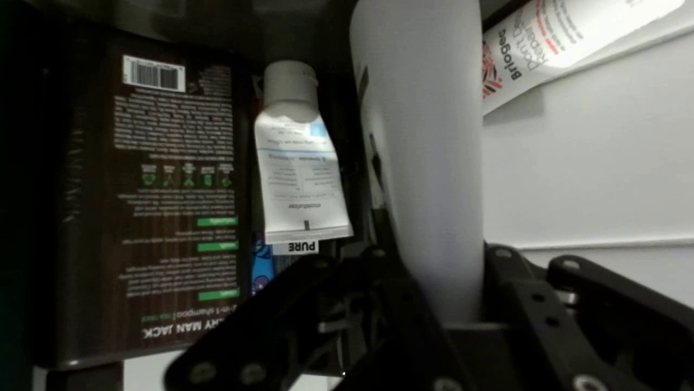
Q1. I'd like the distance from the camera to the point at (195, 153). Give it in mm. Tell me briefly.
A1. From the viewpoint of this photo, the point at (195, 153) is 179 mm away.

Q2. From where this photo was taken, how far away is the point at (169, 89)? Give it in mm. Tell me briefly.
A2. Seen from the camera, the point at (169, 89) lies at a depth of 178 mm.

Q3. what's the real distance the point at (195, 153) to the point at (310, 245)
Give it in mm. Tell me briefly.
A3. The distance separating the point at (195, 153) and the point at (310, 245) is roughly 76 mm.

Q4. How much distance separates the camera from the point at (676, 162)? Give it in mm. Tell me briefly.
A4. In this image, the depth of the point at (676, 162) is roughly 143 mm.

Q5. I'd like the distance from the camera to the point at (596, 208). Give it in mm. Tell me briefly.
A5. The point at (596, 208) is at a depth of 161 mm.

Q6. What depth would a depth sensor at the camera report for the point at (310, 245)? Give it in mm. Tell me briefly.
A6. From the lens, the point at (310, 245) is about 216 mm away.

